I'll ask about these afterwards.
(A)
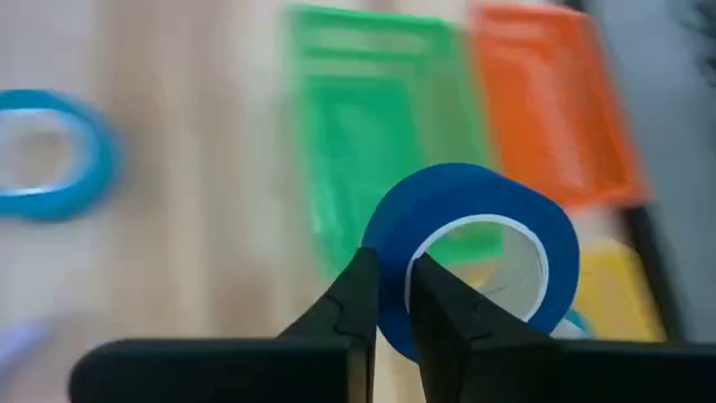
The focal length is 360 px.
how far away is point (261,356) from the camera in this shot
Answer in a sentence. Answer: I'd say 3.6 centimeters.
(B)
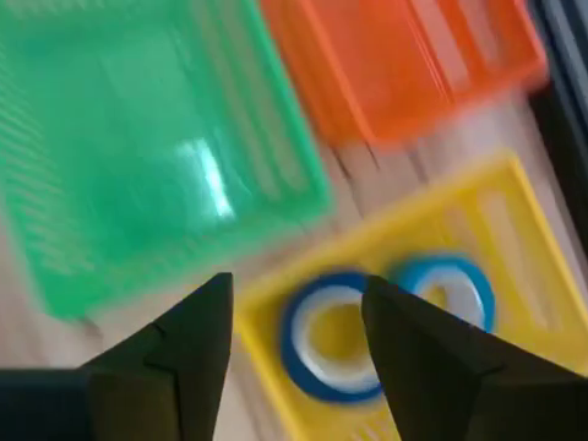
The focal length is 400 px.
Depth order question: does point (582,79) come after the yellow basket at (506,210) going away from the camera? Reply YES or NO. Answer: YES
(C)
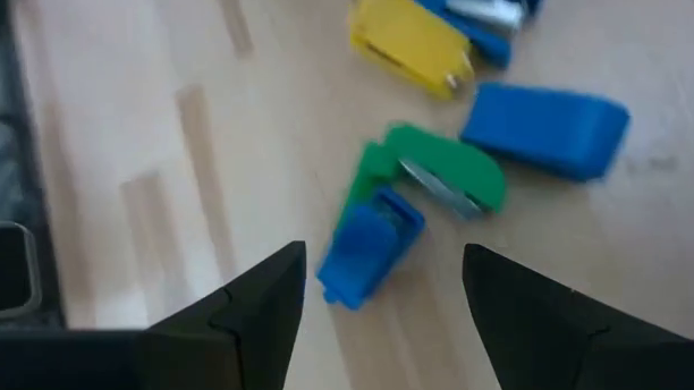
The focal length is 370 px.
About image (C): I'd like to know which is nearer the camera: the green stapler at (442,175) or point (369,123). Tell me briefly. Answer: the green stapler at (442,175)
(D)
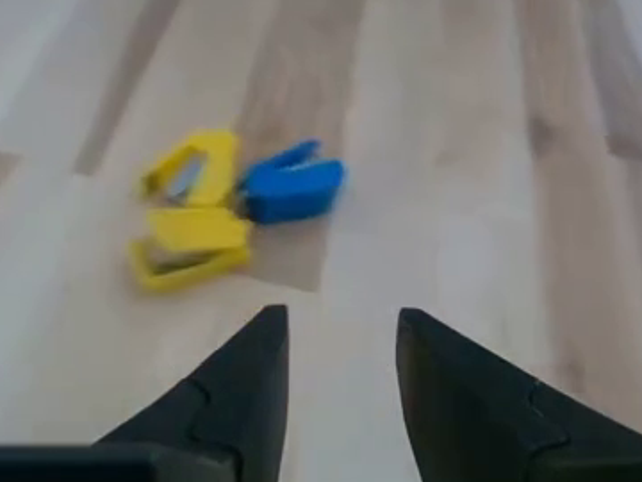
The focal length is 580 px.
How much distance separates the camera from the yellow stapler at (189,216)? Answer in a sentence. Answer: The yellow stapler at (189,216) sits about 19.2 centimeters away.
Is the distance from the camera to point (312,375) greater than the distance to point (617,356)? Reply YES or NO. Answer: NO
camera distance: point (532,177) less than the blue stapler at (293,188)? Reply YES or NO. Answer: NO
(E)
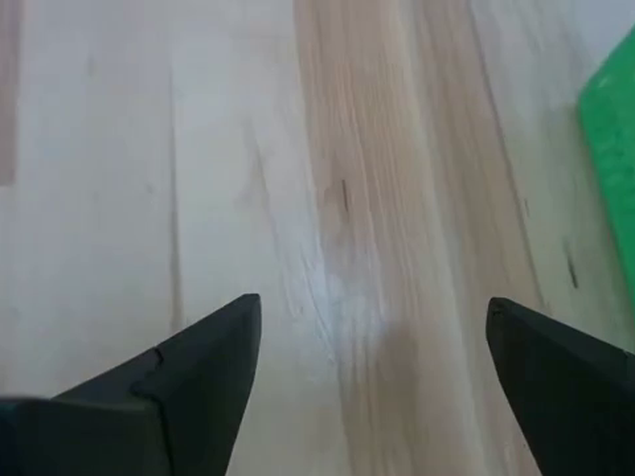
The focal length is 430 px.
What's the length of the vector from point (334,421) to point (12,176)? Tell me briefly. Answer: Best guess: 11.7 centimeters.
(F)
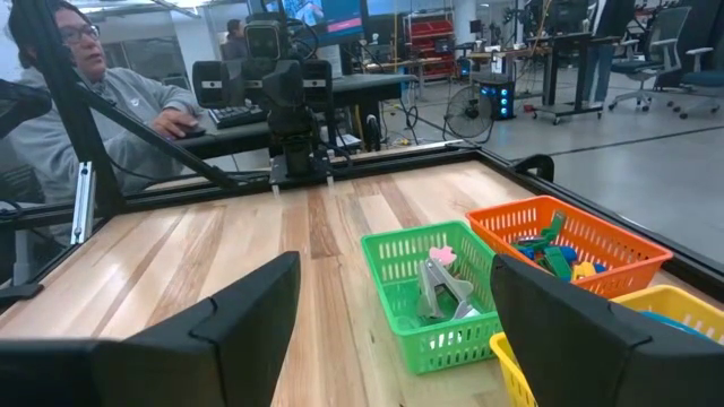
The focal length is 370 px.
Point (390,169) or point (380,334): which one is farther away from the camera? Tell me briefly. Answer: Point (390,169), by depth.
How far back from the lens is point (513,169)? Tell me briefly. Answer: Close to 64.6 centimeters.
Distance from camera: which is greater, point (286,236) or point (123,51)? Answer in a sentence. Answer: Point (123,51) is deeper.
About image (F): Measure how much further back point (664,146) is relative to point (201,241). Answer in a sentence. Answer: Point (664,146) is 265.5 centimeters farther back.
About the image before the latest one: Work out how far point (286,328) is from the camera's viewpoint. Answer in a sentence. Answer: I'd estimate 13.1 centimeters.
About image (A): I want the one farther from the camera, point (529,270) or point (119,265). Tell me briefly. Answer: Farther: point (119,265)
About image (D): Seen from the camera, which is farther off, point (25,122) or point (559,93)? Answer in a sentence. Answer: Point (559,93) is further away.
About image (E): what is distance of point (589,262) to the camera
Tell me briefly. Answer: Maybe 15.8 centimeters.
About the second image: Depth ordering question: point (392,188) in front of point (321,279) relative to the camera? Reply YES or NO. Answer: NO
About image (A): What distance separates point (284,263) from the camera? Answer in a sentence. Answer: The camera is 22.3 centimeters from point (284,263).
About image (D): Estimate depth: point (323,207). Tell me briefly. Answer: Somewhere near 22.2 centimeters.
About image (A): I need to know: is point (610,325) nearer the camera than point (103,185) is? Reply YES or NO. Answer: NO
